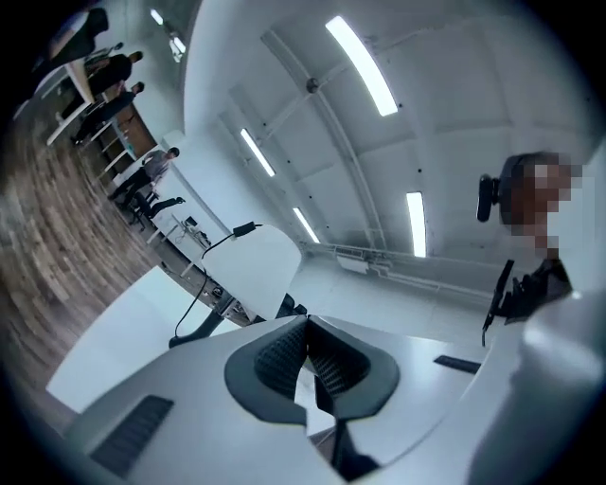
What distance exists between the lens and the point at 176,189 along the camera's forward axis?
2.913m

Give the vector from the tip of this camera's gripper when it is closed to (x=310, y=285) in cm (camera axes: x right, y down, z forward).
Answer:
(15.7, 130.1, 441.5)

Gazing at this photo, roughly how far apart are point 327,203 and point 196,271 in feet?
12.592

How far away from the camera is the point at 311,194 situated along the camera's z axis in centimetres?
364.4

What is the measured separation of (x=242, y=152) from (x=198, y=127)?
1636 mm

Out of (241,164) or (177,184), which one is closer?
(177,184)

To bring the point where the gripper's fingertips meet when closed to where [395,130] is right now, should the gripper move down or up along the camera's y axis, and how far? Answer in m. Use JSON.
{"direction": "up", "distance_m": 1.788}

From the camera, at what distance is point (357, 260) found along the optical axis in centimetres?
341.4

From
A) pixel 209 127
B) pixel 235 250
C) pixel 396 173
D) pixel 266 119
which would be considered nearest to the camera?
pixel 235 250

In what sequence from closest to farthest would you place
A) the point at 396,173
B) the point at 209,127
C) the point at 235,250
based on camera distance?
the point at 235,250 < the point at 396,173 < the point at 209,127

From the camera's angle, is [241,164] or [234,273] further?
[241,164]

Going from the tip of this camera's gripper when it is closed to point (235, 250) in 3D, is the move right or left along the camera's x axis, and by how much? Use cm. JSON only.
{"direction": "left", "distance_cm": 15.0}

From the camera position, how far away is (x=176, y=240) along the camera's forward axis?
86.33 inches

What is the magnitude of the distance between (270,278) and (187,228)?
2.916 meters

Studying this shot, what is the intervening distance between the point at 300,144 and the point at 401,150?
77.69 inches

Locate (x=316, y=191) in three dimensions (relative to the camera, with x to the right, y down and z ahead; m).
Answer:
(0.295, -1.311, 3.465)

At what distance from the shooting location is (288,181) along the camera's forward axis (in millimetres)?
3437

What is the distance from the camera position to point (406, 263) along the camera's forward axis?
3.035 metres

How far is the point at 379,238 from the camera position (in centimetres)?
326.4

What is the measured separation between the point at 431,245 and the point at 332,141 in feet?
9.685

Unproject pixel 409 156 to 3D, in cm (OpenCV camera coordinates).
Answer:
(167.5, -140.0, 178.1)

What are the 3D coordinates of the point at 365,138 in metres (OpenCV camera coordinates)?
(1.018, -1.788, 2.002)

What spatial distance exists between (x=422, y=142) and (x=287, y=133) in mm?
2591

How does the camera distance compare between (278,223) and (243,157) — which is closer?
(243,157)

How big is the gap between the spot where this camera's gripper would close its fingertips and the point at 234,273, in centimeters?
19.7

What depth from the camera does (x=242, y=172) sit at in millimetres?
3815

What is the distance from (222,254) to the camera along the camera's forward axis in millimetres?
260
